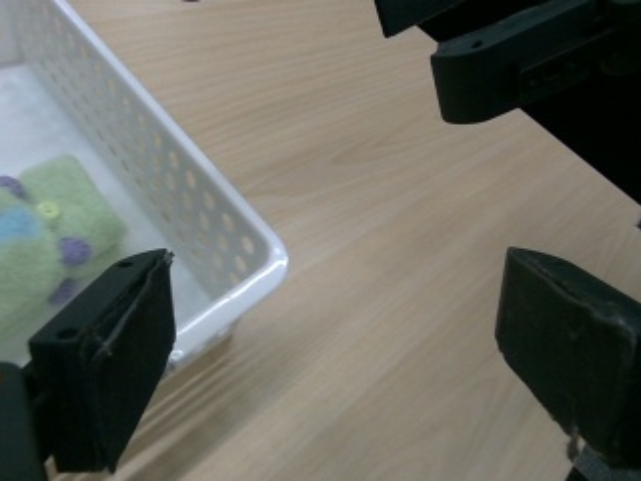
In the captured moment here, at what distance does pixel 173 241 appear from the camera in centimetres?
25.0

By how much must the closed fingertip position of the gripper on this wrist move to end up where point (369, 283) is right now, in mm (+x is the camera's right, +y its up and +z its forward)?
(27, -22, 177)

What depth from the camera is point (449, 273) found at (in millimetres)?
318

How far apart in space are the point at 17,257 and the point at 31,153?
11.6 centimetres

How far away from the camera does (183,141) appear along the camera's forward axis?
0.653ft

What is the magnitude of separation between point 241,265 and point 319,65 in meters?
0.294

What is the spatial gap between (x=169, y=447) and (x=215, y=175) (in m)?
0.128

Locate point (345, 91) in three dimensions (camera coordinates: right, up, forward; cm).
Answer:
(2.4, 14.3, 41.5)

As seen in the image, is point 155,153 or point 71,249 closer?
point 71,249

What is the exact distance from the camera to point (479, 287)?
31.9 cm

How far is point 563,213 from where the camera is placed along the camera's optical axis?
40.4 centimetres

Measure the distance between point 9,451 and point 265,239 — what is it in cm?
13.7

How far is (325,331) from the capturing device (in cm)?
25.8

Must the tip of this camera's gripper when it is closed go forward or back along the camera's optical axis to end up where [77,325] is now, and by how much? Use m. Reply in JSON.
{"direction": "back", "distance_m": 0.049}

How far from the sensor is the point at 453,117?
12.9cm

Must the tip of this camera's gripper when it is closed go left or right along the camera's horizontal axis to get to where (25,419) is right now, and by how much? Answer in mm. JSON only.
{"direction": "left", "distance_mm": 42}

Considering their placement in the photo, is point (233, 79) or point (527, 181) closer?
point (233, 79)

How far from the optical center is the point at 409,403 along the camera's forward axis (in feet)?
0.817

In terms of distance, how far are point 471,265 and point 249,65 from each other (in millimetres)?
259

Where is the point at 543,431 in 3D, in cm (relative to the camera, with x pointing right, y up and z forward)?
(13.5, -11.6, 26.7)

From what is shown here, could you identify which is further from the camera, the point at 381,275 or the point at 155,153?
the point at 381,275

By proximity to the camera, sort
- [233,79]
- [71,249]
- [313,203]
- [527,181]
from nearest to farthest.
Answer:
[71,249] < [313,203] < [233,79] < [527,181]

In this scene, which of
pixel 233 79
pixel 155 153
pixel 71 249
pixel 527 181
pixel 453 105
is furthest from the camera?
pixel 527 181

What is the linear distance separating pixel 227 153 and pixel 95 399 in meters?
0.273

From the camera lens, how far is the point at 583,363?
0.071 metres

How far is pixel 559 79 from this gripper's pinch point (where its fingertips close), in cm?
8.0

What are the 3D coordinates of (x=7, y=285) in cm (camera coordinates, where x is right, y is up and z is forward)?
(-13.2, -1.9, 17.5)
